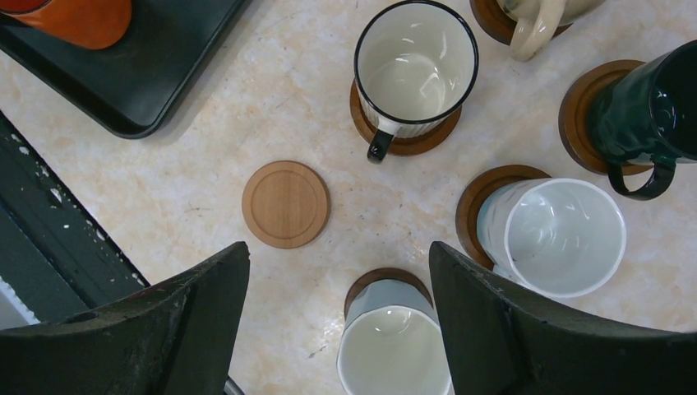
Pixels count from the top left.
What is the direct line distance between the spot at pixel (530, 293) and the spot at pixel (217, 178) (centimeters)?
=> 33.9 cm
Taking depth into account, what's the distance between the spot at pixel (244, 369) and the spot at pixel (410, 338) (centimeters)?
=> I get 18.3 cm.
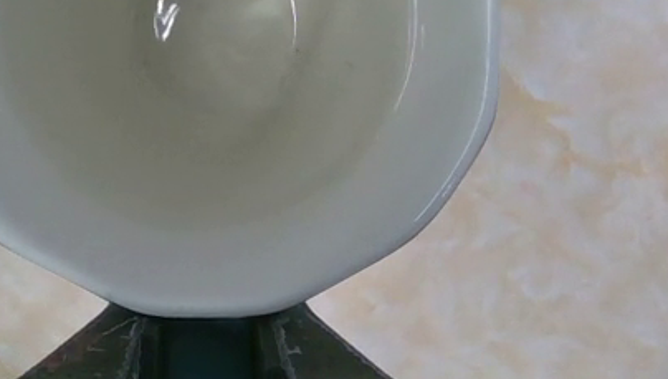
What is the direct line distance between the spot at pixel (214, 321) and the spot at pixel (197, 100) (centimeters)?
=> 4.1 cm
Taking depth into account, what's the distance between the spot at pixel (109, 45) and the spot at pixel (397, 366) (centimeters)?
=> I get 25.1 cm.
